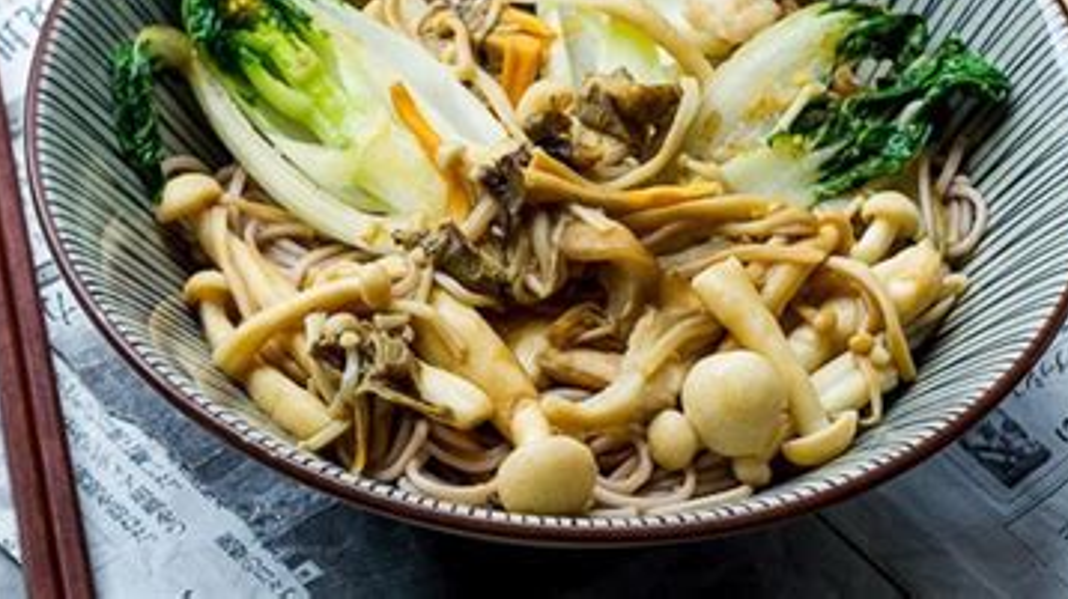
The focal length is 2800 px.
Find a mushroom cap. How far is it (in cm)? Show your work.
Position in the image: (735, 403)
Edges: (711, 356), (759, 454)
Size in pixels = √((759 - 711)² + (454 - 356)²) = 109 px
Real size ≈ 2.0 cm
Depth = focal length · real size / size in pixels = 2800 · 2.0 / 109 = 51.4 cm
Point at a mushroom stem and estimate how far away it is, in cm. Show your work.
Position in the image: (511, 412)
Edges: (434, 296), (574, 511)
Size in pixels = √((574 - 434)² + (511 - 296)²) = 257 px
Real size ≈ 4.5 cm
Depth = focal length · real size / size in pixels = 2800 · 4.5 / 257 = 49.0 cm
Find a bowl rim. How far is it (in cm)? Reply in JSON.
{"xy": [517, 525], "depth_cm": 47.4}
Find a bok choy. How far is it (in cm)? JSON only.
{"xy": [299, 87], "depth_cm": 55.6}
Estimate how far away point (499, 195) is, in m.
0.523
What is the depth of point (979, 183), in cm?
55.6
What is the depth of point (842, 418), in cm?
51.0
